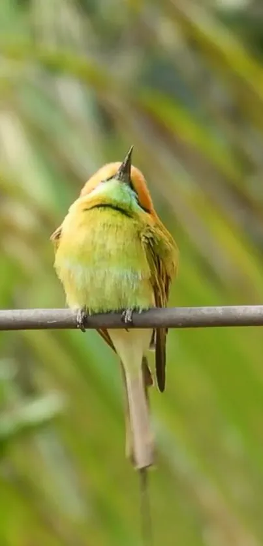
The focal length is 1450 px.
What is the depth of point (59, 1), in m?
1.024
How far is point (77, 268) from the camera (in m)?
0.785
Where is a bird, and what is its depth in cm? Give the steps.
Location: (121, 282)
Edges: (105, 165), (147, 467)
Span in pixels = sqrt((147 - 105)**2 + (467 - 165)**2) = 305 px
Real span ~ 16.5 cm
Distance from the camera = focal length * real span / span in pixels = 1450 * 16.5 / 305 = 78.4 cm
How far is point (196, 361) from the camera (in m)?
0.823
